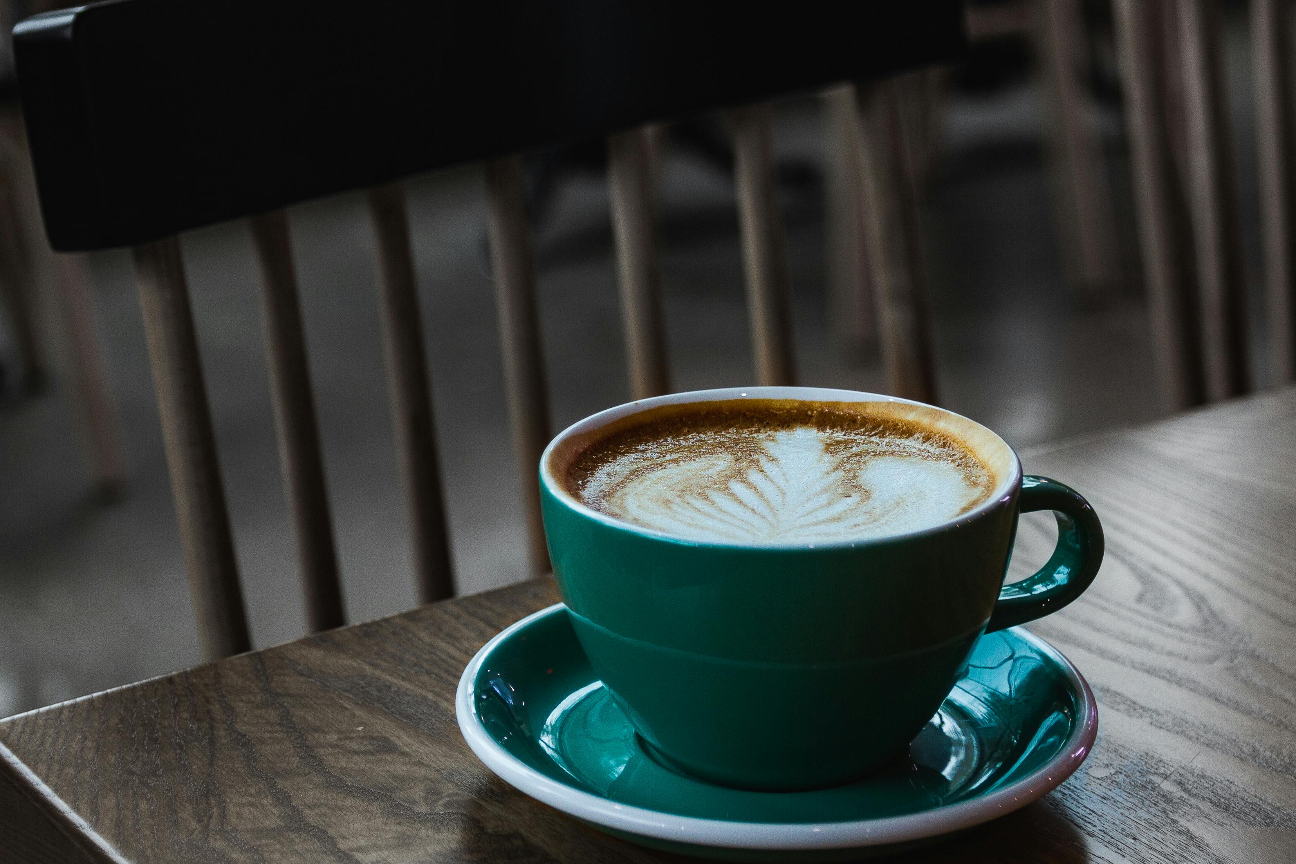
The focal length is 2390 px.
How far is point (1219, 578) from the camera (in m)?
0.698
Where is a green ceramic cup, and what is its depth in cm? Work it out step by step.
Pixel: (800, 615)
Edge pixels: (577, 634), (1089, 582)
Apparent size = √((1089 − 577)² + (634 − 582)²) = 515 px
Actual size ≈ 11.7 cm
Depth = focal length × actual size / apparent size = 2390 × 11.7 / 515 = 54.3 cm
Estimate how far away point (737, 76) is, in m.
0.900
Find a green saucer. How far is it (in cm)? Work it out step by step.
Pixel: (689, 814)
Edge pixels: (466, 738), (1078, 762)
Apparent size = √((1078 − 466)² + (762 − 738)²) = 612 px
Actual size ≈ 14.6 cm
Depth = focal length × actual size / apparent size = 2390 × 14.6 / 612 = 57.0 cm
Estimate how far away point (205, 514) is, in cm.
79.2
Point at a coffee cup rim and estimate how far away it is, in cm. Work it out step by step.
Pixel: (765, 394)
Edge pixels: (542, 455), (1017, 470)
Apparent size = √((1017 − 542)² + (470 − 455)²) = 475 px
Actual size ≈ 11.7 cm
Depth = focal length × actual size / apparent size = 2390 × 11.7 / 475 = 58.9 cm
